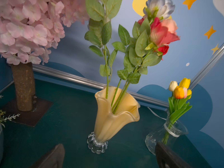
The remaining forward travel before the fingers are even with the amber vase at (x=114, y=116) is 13.2 centimeters.
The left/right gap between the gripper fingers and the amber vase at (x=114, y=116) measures 1.1 centimeters right.
